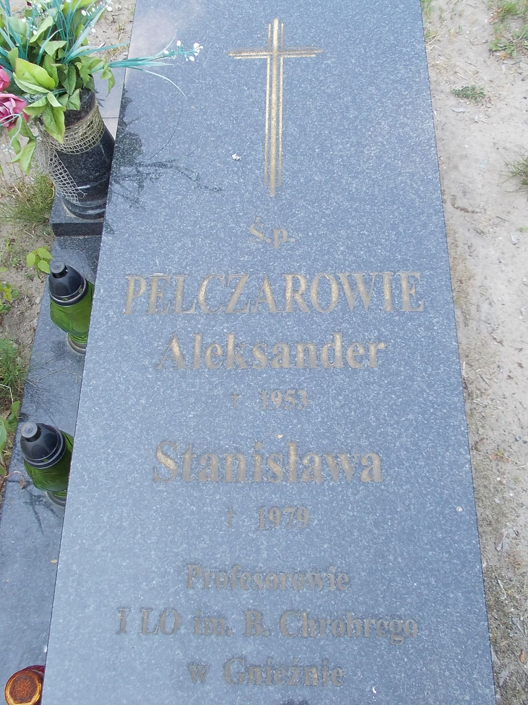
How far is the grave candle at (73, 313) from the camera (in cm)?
150.0
